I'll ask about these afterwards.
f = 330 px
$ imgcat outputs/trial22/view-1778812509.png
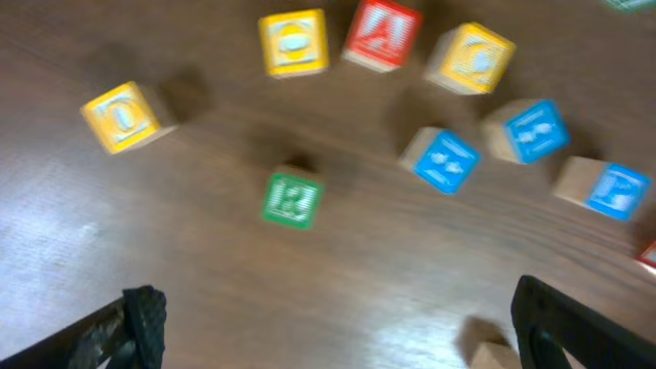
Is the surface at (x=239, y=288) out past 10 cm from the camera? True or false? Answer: true
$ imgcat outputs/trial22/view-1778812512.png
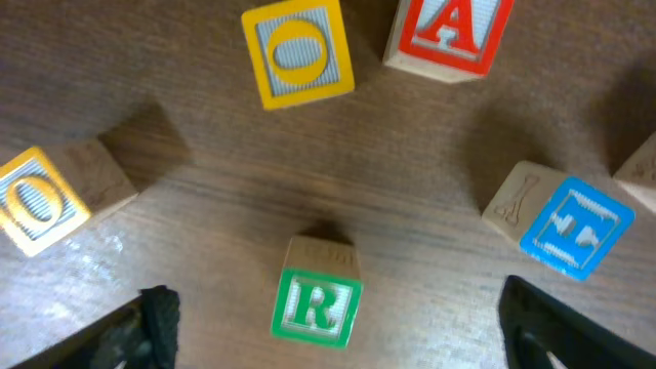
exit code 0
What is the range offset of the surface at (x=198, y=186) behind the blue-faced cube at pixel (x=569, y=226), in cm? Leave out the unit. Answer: 3.0
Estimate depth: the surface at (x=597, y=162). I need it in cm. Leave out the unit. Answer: 14.0
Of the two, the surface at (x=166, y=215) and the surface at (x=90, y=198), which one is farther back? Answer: surface at (x=166, y=215)
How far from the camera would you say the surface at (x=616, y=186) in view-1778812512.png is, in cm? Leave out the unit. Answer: 14.2
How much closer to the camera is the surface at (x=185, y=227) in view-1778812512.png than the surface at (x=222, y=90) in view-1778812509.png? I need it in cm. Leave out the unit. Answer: 6.5
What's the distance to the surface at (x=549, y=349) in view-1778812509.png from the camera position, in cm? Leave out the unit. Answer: 7.3
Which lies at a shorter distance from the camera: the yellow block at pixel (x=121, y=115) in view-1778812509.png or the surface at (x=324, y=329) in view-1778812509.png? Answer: yellow block at pixel (x=121, y=115) in view-1778812509.png
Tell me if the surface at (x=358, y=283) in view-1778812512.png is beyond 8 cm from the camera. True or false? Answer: true
